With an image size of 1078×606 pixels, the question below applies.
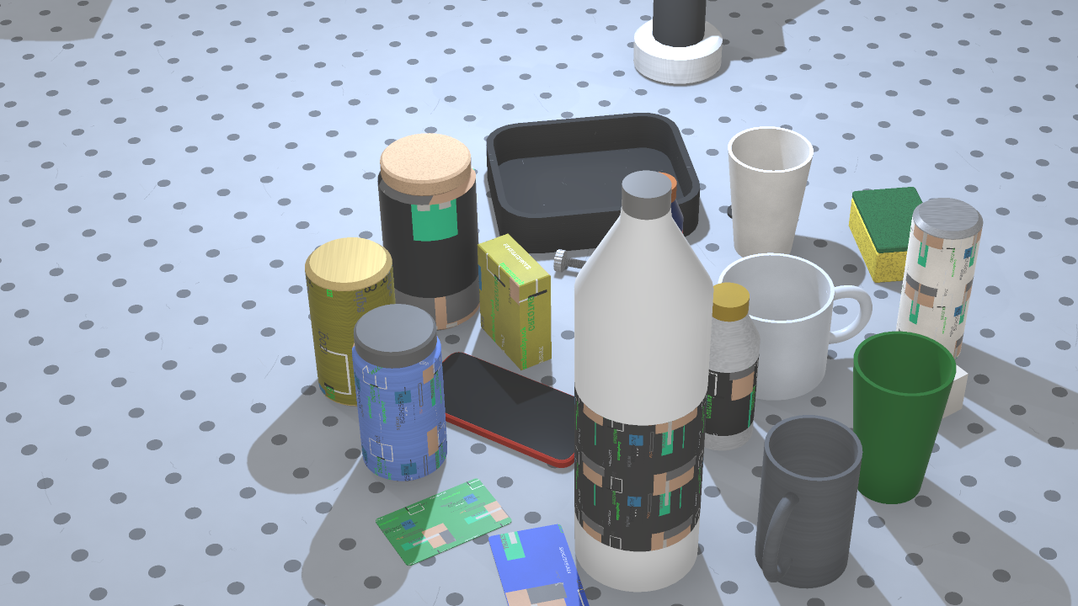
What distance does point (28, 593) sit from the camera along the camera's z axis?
1.208 metres

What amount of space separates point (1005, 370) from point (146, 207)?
0.772 metres

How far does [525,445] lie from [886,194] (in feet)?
1.405

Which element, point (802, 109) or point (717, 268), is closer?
point (717, 268)

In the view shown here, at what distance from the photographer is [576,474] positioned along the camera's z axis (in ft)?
3.869

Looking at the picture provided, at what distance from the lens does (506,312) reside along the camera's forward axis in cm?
137.8

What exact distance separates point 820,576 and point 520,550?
211 millimetres

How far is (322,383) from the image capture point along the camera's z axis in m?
1.358

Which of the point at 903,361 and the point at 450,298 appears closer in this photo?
the point at 903,361

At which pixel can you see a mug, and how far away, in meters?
[807,505], 1.154 meters

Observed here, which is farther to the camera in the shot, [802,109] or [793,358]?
[802,109]

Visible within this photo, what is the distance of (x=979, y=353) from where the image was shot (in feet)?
4.597

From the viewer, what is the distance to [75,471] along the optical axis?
1306mm

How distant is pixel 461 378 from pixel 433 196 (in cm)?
14.6

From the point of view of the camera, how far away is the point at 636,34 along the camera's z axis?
175.9 centimetres

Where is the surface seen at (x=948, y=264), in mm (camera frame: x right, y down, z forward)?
(313, -29, 1321)

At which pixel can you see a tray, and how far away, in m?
[580, 176], 1.608 m

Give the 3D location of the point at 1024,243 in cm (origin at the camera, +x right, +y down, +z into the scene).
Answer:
(42.6, -5.2, 152.0)

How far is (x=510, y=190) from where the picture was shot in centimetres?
159.1
